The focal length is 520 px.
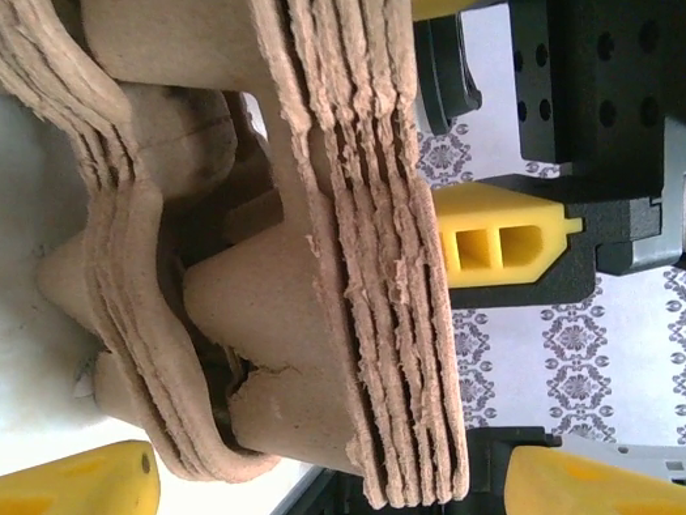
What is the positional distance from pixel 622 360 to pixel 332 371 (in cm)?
58.4

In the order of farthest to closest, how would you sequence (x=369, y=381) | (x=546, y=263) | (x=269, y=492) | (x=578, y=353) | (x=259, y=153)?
(x=578, y=353) > (x=269, y=492) > (x=259, y=153) > (x=546, y=263) > (x=369, y=381)

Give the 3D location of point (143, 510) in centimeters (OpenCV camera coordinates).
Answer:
(-3.4, 4.3, 8.5)

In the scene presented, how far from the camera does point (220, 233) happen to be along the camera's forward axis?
0.15 metres

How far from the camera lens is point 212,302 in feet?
0.40

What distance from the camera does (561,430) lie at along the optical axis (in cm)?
61.2

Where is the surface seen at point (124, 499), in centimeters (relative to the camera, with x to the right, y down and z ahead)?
(-3.4, 3.8, 7.8)

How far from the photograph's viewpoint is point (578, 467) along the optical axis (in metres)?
0.08

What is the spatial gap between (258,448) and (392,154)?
0.281 ft

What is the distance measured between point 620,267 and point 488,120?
551 millimetres

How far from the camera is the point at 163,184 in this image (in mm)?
122

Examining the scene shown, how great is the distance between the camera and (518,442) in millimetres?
326

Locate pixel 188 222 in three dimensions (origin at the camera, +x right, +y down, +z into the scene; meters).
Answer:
(-0.043, -0.010, 0.142)

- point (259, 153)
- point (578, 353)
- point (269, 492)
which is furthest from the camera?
point (578, 353)

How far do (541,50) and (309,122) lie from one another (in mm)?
93

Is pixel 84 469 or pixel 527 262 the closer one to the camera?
pixel 84 469

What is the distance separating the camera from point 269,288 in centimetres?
11.3

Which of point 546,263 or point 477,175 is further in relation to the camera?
point 477,175

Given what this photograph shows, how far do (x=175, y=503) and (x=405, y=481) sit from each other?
126mm

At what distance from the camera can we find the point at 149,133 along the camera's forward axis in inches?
4.60

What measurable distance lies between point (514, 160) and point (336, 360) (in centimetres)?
57.7

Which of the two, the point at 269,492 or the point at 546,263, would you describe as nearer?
the point at 546,263

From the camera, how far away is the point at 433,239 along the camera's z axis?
10.1cm
